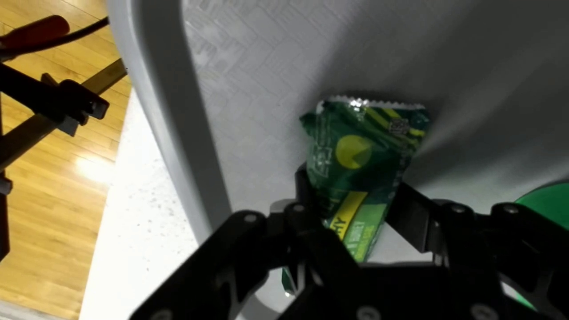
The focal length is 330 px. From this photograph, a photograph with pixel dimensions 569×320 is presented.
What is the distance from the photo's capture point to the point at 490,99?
0.136 meters

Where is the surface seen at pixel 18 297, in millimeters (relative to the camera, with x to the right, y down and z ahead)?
(-2040, 1044, 2488)

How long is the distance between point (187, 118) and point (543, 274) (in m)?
0.142

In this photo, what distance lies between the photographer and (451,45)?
0.407 feet

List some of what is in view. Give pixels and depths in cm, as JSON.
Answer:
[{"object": "green wrapper", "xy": [355, 160], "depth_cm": 13.5}]

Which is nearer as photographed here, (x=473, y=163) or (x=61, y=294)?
(x=473, y=163)

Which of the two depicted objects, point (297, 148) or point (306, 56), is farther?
point (297, 148)

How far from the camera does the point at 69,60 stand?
1.173 m

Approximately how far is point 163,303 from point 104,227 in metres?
0.170

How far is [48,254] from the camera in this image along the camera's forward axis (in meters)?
2.076

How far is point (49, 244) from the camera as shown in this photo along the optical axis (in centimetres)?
200.9

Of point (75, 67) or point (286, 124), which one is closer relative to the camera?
point (286, 124)

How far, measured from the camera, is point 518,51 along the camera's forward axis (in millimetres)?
122

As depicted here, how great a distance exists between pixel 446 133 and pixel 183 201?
134 mm

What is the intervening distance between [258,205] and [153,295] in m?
0.107

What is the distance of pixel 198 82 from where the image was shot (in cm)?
14.5

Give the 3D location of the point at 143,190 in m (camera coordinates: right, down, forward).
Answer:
(-0.087, 0.019, 0.197)

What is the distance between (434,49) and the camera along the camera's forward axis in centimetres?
12.6
